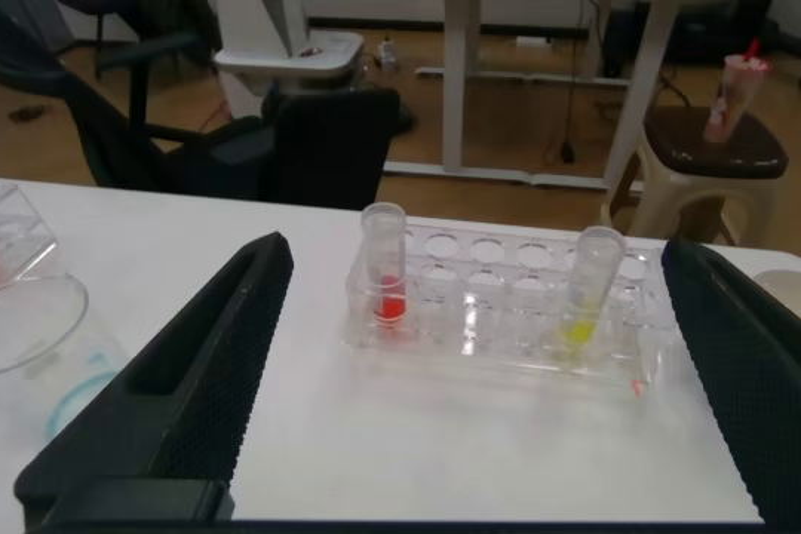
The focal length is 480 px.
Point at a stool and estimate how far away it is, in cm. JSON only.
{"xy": [697, 171], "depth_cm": 108.2}
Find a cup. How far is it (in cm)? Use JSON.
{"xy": [743, 74], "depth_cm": 99.7}
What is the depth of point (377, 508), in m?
0.31
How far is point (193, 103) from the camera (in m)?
2.29
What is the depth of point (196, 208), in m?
0.53
